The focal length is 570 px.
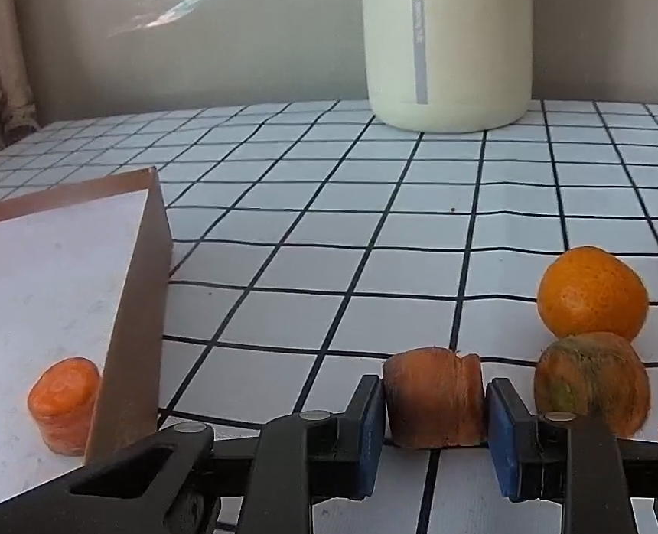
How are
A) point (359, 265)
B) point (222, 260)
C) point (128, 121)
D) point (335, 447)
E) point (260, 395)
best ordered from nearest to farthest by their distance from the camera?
point (335, 447)
point (260, 395)
point (359, 265)
point (222, 260)
point (128, 121)

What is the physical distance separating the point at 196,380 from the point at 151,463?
0.121 m

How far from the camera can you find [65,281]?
27.5 cm

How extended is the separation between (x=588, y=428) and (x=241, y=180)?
32.0cm

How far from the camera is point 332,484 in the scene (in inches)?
4.02

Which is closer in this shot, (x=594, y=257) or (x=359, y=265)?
(x=594, y=257)

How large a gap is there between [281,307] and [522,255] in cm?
11.2

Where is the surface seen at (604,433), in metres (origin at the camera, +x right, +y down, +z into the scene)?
(0.046, 0.029, 0.086)

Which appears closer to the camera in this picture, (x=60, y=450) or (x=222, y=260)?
(x=60, y=450)

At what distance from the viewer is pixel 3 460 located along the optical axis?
0.177m

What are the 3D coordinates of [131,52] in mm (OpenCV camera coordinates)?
(-241, -246, 615)

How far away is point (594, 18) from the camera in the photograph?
0.453m

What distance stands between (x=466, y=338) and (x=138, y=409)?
120mm

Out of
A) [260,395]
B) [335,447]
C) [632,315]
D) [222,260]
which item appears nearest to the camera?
[335,447]

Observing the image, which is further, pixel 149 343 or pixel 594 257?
pixel 149 343

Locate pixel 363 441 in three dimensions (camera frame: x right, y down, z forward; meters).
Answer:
(0.006, 0.033, 0.106)

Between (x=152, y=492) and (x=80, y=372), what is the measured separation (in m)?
0.115

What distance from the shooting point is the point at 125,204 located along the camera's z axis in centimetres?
27.8

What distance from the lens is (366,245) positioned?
0.281 m

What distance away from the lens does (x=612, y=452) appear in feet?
0.262

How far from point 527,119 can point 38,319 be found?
37.4 cm

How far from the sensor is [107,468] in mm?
84

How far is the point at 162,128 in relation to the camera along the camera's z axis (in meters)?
0.531
